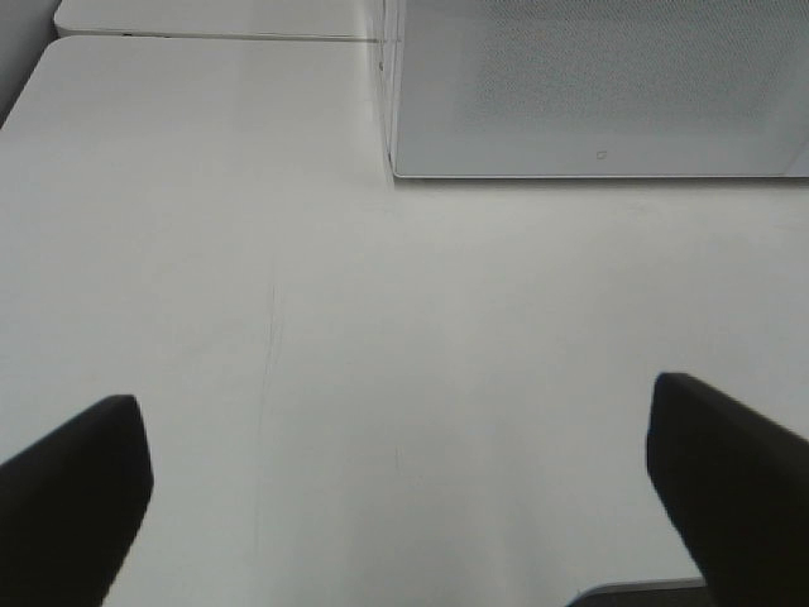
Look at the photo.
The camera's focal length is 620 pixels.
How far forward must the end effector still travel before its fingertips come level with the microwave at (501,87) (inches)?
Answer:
15
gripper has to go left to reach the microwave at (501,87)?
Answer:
No
